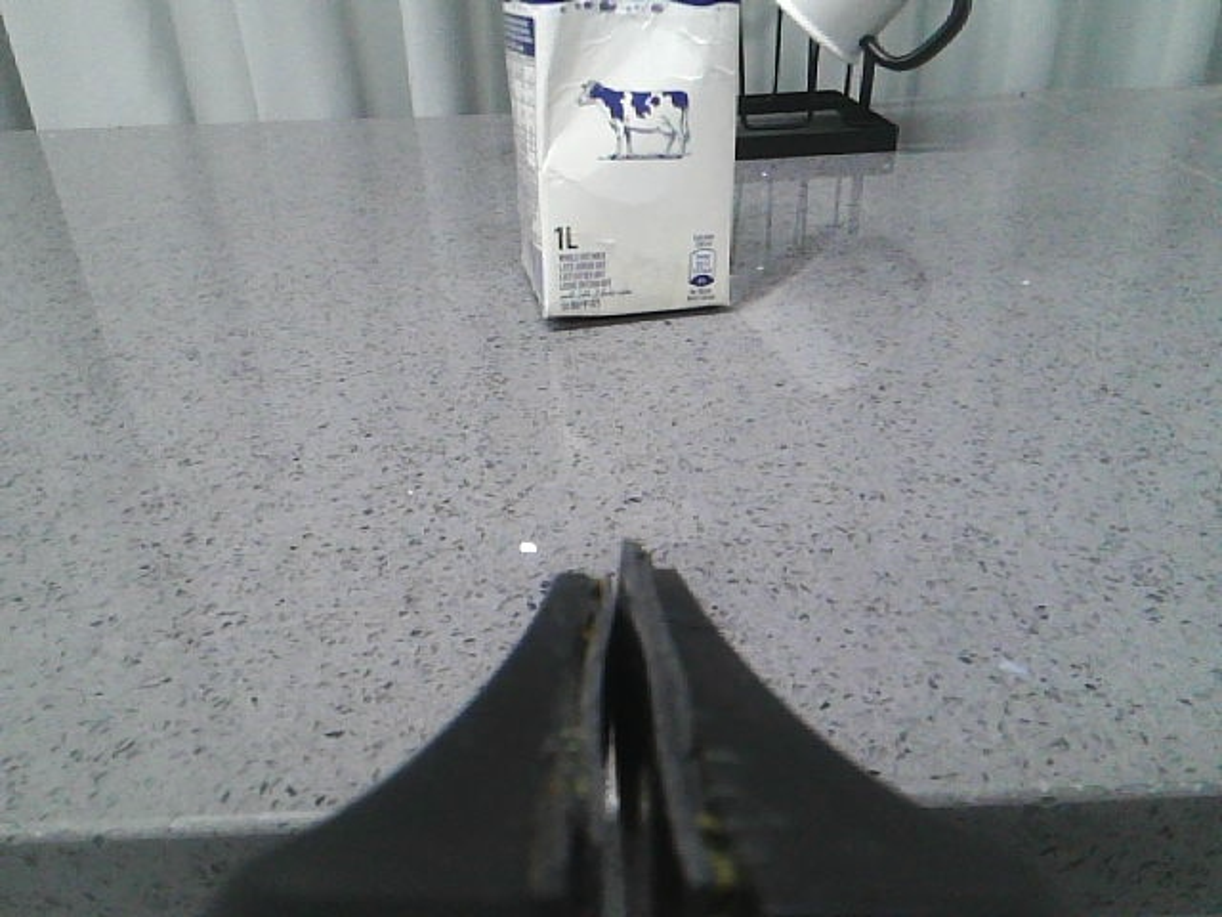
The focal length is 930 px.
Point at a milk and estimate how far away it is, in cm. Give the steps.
Pixel: (621, 161)
Edge pixels: (518, 160), (734, 160)
Size in the image = 734 - 518 = 216 px
Physical size ≈ 7.9 cm
Distance = focal length · physical size / size in the image = 930 · 7.9 / 216 = 34.0 cm
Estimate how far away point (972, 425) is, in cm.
28.4
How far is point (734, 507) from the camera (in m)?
0.25
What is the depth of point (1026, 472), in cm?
25.9
